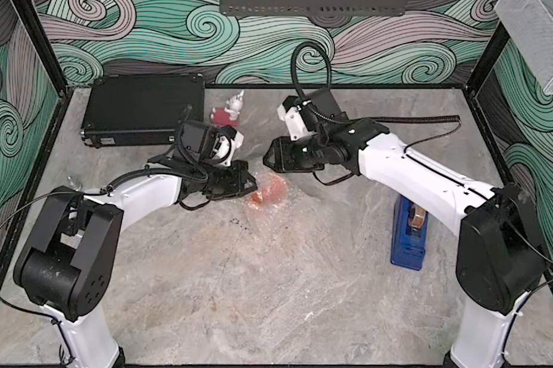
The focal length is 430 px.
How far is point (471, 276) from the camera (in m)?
0.51
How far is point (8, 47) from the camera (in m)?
1.02
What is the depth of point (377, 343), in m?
0.81
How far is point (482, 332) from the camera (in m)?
0.57
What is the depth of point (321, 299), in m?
0.86
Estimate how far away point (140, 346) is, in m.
0.80
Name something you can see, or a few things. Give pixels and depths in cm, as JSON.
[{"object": "black hard case", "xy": [127, 102], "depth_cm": 113.4}]
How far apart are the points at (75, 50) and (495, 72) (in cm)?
115.2
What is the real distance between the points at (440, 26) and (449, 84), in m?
0.21
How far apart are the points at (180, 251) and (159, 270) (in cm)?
5.7
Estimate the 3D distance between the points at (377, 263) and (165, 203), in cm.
49.5
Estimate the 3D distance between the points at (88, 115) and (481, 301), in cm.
93.6
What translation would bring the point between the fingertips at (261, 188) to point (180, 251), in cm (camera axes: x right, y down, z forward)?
-17.2, 13.6, 0.9
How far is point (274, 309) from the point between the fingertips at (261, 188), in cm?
23.8
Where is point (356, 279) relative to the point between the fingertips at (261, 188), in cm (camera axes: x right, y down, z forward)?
19.3, 18.2, -3.1
